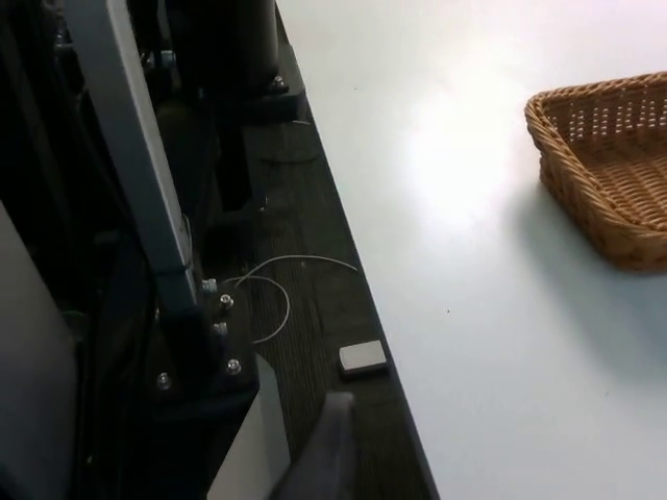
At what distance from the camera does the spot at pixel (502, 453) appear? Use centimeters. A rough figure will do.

41

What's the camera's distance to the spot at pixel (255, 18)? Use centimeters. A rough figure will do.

53

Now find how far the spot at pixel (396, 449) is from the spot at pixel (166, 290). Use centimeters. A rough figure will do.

95

